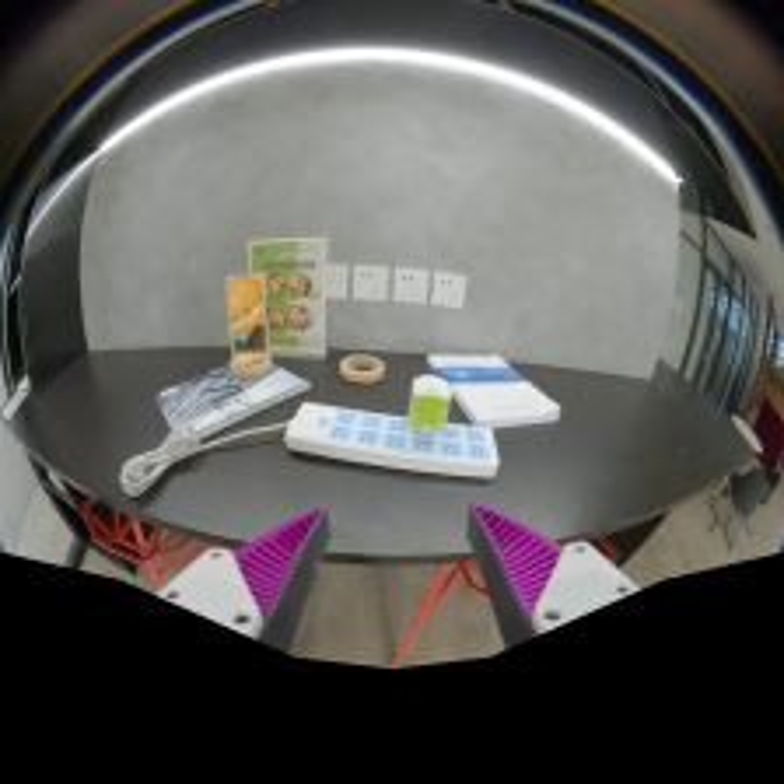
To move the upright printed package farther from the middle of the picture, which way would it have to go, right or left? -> Left.
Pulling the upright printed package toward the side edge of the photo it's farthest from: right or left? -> Right.
